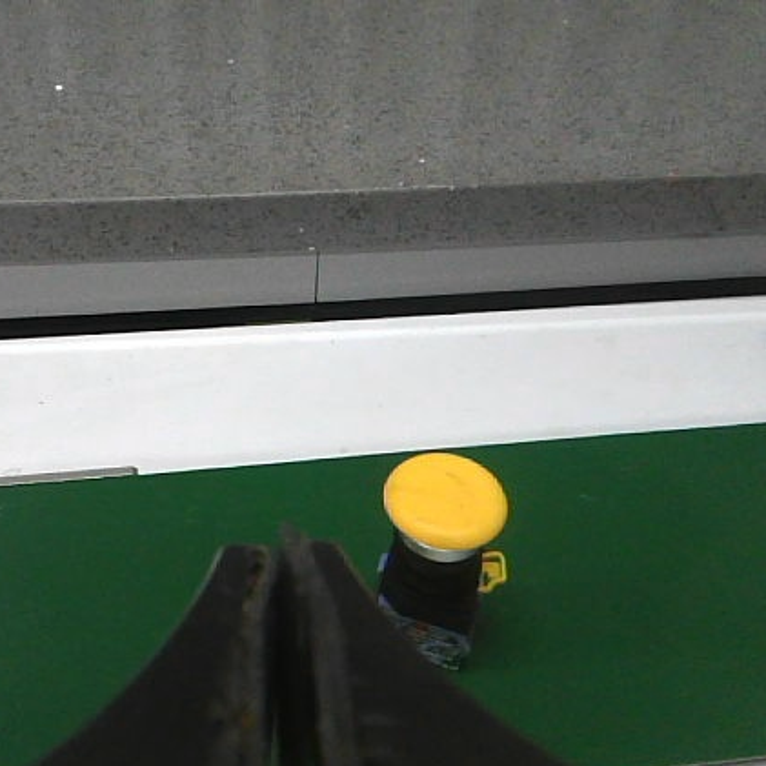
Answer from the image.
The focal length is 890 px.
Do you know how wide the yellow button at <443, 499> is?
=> 3.6cm
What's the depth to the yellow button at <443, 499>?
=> 26.5cm
